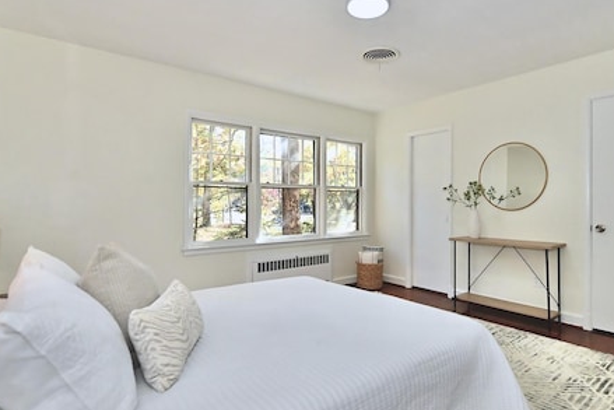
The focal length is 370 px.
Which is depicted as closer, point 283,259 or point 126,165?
point 126,165

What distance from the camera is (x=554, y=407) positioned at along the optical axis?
192cm

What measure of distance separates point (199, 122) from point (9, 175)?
1.60m

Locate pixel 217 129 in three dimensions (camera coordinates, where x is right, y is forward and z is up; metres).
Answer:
(-0.93, 4.08, 0.82)

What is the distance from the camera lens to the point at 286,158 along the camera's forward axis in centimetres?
457

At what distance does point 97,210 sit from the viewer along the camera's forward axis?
135 inches

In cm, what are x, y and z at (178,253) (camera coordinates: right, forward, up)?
(-124, 380, -48)

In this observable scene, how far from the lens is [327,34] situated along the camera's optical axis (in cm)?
286

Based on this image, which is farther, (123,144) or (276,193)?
(276,193)

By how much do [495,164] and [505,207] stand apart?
489 millimetres

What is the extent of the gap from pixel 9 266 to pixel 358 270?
3.47 m

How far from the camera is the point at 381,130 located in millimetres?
5259

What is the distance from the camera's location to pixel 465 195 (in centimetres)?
409

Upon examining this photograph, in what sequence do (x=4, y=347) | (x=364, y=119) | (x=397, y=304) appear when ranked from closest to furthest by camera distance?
(x=4, y=347) → (x=397, y=304) → (x=364, y=119)

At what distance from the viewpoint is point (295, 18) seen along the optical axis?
2657mm

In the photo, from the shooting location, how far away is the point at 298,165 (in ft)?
15.3

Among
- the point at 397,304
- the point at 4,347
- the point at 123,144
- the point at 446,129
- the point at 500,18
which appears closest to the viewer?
the point at 4,347

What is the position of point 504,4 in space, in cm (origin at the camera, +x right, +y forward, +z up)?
(133, 233, 134)

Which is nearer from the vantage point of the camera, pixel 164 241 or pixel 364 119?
pixel 164 241

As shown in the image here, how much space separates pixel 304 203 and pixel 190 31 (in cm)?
238

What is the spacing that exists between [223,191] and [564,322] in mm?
3684

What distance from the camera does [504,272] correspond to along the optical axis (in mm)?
3780

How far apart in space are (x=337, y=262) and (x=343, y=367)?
3635mm
